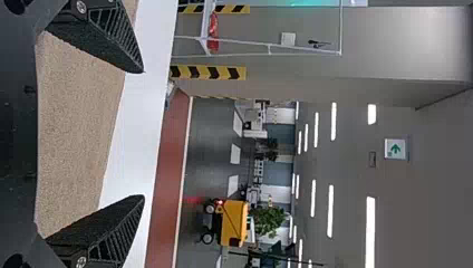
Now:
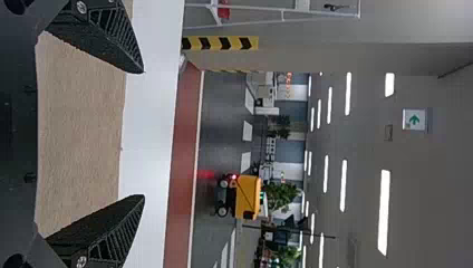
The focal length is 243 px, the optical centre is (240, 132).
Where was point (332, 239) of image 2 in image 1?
[321, 266]
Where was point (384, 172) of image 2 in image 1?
[369, 199]
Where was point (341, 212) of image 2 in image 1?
[329, 239]
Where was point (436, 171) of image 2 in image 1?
[418, 200]
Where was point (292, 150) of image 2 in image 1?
[280, 172]
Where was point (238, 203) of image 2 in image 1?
[224, 230]
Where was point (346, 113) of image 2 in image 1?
[332, 138]
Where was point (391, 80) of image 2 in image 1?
[373, 110]
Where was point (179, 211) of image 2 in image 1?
[161, 240]
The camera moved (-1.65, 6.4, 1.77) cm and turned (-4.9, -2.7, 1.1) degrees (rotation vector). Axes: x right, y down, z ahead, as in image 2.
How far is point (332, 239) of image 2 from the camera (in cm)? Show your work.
In image 1: (321, 266)
Lens distortion: small
Without the rotation = (321, 266) rotated by (4.9, 2.7, -1.1) degrees = (333, 240)
Shift in x = 333 − 332 = 1 px, too small to triangulate
Depth ≈ 666.9 cm
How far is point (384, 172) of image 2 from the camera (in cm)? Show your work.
In image 1: (369, 199)
Lens distortion: small
Without the rotation = (369, 199) rotated by (4.9, 2.7, -1.1) degrees = (382, 176)
Shift in y = 176 − 172 = 4 px, too small to triangulate
Depth ≈ 371.9 cm
